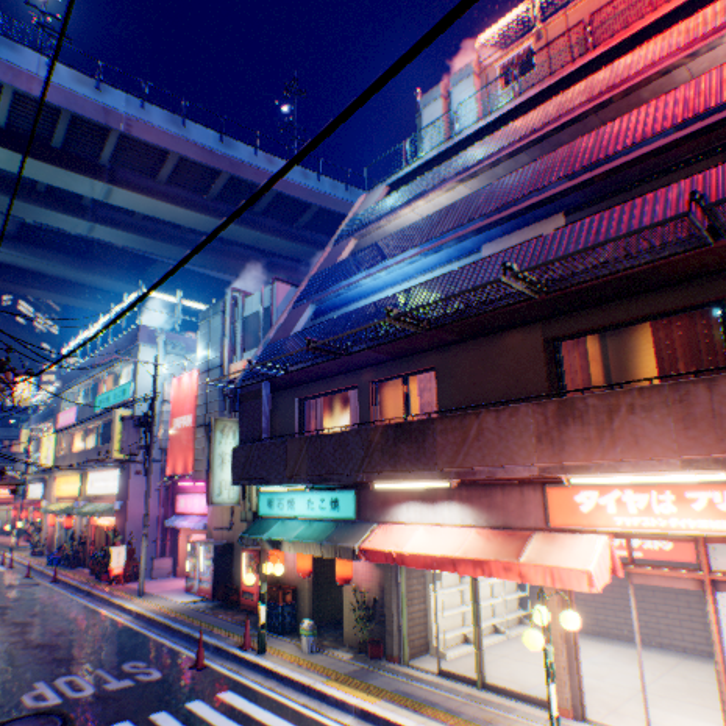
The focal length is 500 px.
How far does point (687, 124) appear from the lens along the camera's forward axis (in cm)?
999

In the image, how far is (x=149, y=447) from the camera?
20.5m

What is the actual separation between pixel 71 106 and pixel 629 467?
31819mm

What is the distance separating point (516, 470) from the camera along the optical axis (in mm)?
8756

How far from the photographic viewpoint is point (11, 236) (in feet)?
133

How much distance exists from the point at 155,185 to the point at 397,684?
32.7 m

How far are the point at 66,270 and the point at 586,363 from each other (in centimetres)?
4733

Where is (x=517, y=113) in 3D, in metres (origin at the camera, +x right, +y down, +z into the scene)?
(5.24, -8.57, 18.22)

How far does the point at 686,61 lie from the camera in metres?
12.3

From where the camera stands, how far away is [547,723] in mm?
8565

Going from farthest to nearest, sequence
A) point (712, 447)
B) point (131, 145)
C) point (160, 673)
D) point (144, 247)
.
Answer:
point (144, 247)
point (131, 145)
point (160, 673)
point (712, 447)

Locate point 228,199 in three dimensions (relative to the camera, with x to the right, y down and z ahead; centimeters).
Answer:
(-975, -1168, 3576)

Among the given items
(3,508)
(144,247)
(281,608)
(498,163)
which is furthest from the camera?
(3,508)

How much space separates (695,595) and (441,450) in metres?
8.29

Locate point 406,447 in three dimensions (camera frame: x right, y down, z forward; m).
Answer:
(0.88, 1.78, 10.47)

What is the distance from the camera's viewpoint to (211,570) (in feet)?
61.1

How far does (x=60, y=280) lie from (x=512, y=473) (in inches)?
2124

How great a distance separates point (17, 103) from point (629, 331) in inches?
1261

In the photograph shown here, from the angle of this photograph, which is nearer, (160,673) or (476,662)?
(476,662)

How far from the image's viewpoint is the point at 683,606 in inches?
507

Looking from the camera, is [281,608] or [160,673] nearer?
[160,673]

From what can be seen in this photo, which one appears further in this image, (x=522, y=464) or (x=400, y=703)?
(x=400, y=703)

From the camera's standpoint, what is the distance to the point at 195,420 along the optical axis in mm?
22494
